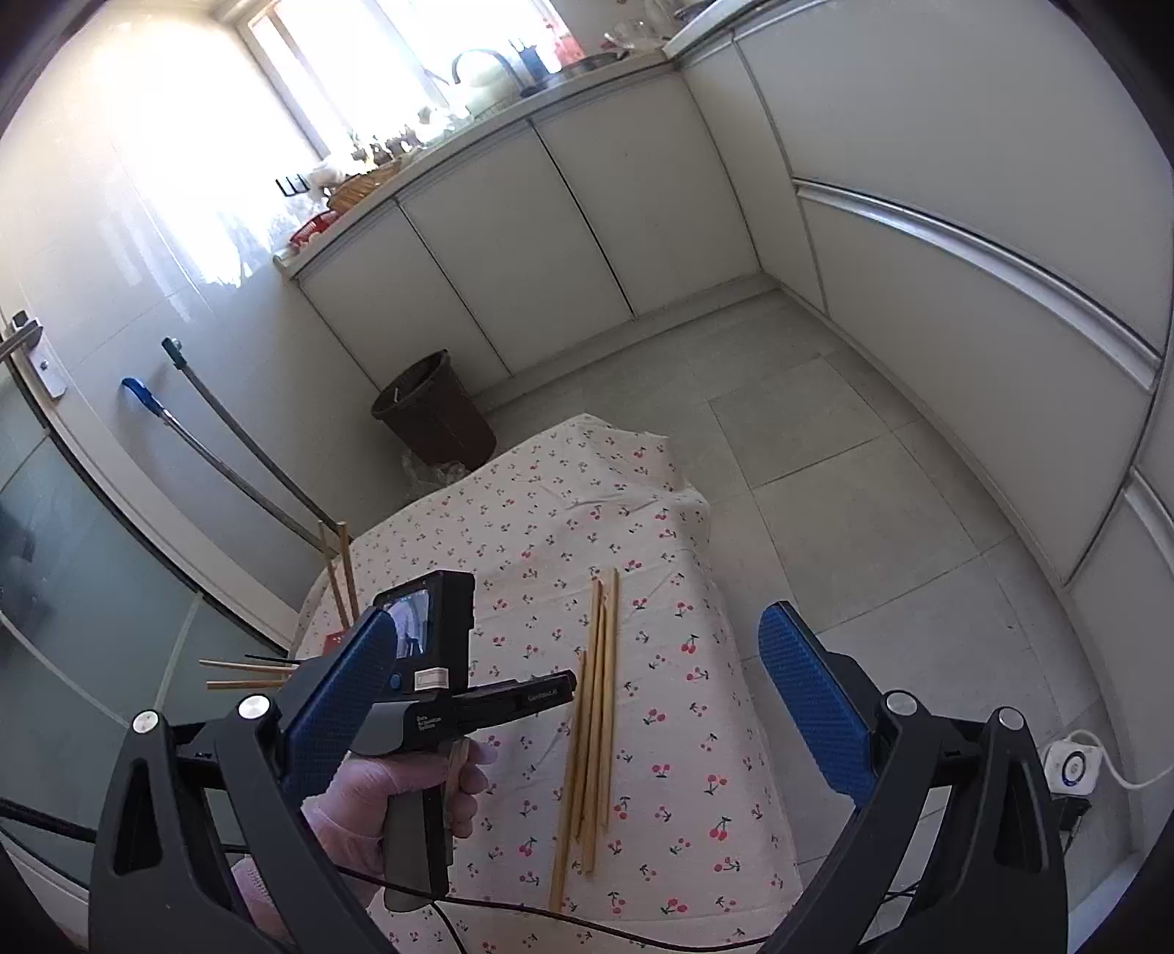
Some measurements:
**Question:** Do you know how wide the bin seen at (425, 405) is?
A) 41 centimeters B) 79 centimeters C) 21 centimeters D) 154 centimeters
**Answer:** C

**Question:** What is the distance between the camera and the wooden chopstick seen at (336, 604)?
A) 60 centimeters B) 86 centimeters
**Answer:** A

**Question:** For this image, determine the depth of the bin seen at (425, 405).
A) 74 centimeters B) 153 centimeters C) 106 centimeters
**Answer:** C

